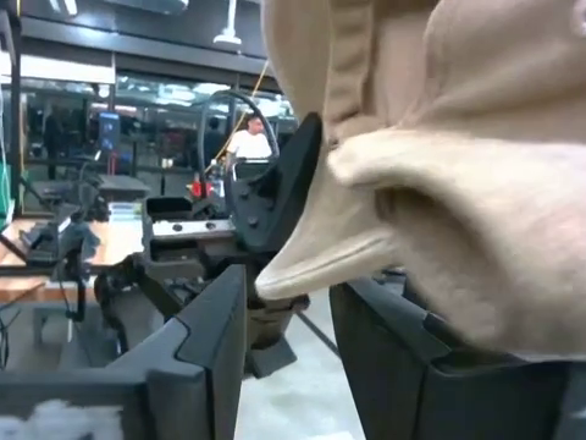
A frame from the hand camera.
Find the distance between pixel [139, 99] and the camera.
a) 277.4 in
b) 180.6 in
b
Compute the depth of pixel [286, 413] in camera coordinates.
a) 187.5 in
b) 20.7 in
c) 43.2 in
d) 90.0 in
d
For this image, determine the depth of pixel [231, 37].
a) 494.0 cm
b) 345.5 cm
a
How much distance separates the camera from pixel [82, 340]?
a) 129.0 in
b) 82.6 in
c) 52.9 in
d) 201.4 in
b
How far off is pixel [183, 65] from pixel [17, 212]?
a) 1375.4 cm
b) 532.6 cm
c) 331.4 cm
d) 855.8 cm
c
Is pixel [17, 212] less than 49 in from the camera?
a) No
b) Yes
a
